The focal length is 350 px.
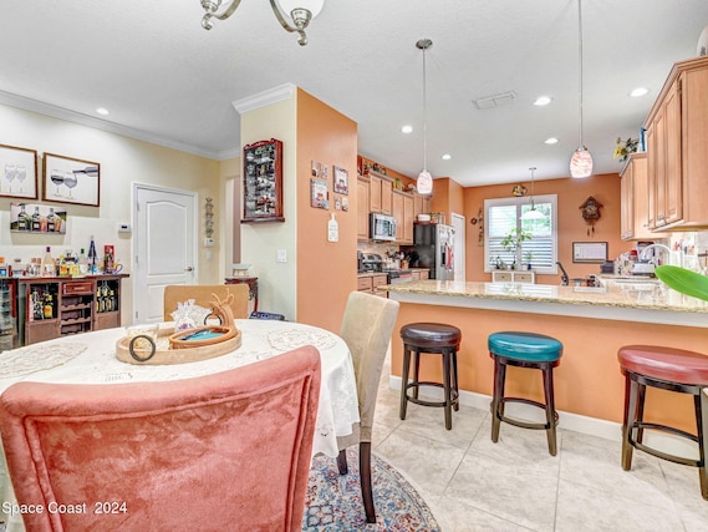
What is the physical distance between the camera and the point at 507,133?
4464 millimetres

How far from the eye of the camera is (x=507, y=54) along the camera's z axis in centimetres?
270

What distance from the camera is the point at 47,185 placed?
3483mm

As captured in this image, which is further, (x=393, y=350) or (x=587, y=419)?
(x=393, y=350)

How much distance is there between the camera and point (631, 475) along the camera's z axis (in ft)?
5.96

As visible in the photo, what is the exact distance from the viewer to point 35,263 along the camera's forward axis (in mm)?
3410

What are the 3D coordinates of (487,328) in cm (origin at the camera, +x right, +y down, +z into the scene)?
(98, 46, 258)

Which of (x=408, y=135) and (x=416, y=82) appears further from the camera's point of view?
(x=408, y=135)

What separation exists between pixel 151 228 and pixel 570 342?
463 cm

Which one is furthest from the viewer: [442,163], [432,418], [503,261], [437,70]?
[503,261]

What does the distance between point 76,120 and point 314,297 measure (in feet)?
10.6

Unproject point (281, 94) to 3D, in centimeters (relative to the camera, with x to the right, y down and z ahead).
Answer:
(-66, -157, 318)

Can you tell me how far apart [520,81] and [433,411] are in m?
2.91

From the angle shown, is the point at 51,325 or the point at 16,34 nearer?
the point at 16,34

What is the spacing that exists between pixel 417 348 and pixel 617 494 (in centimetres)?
118

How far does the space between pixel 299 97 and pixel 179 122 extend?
1694 millimetres

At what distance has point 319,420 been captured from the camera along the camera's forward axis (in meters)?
1.07

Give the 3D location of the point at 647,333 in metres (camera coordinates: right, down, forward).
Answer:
(1.72, 0.39, 2.07)

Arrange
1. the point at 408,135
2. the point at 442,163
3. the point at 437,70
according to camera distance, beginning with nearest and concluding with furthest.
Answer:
the point at 437,70
the point at 408,135
the point at 442,163

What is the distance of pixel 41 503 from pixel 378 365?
1.12 metres

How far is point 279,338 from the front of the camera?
154cm

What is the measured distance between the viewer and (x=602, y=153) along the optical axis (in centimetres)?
530

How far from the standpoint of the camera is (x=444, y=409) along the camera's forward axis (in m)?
2.32
